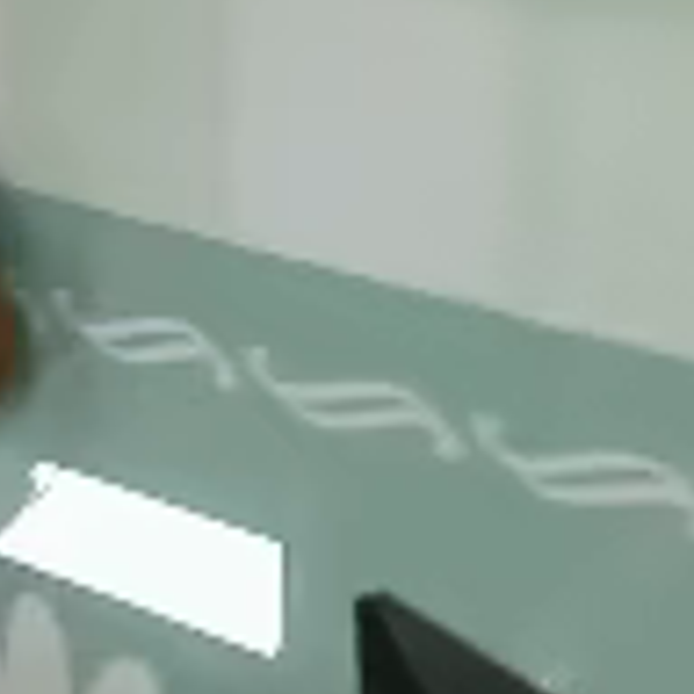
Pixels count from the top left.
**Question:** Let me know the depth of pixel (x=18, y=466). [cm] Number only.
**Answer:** 28

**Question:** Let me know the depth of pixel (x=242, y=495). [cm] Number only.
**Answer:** 26

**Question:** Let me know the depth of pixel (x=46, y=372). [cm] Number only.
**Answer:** 27

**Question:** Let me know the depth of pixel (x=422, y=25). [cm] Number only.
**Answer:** 21

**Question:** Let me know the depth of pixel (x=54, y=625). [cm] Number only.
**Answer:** 29

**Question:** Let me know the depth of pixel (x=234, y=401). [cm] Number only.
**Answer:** 25

